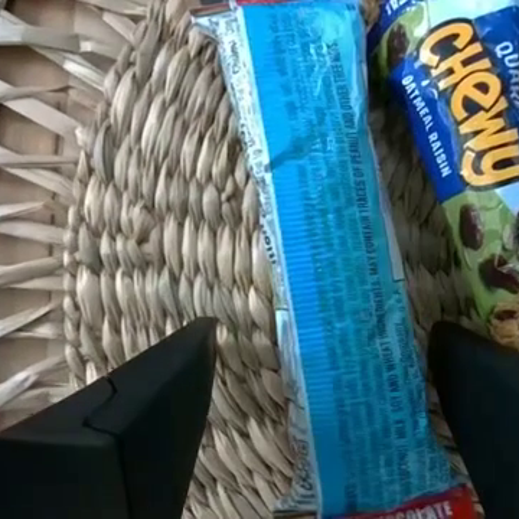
If you nudge a selection box from the blue wrapped granola bar near x=323, y=274 to the blue-and-green Chewy bar near x=496, y=189 on this image using arrow keys, do you press right or left?
Answer: Right.
If a person has spotted the blue wrapped granola bar near x=323, y=274, is looking leftward in the picture the right advice for finding the blue-and-green Chewy bar near x=496, y=189?
Answer: No.
